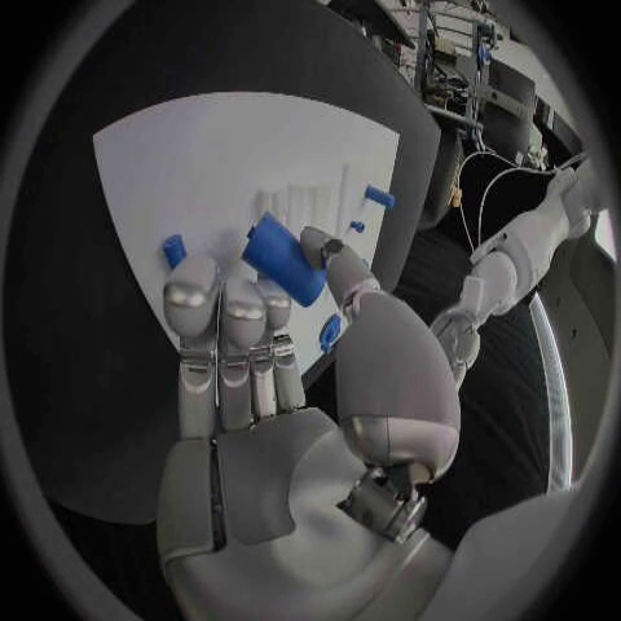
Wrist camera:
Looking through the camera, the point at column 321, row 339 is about 35 centimeters away.
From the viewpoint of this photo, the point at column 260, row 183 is 13 centimeters away.
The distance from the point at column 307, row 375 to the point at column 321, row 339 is 12 centimeters.
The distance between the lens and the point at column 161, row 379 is 14 centimeters.
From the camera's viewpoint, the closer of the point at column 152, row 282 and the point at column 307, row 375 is the point at column 152, row 282.
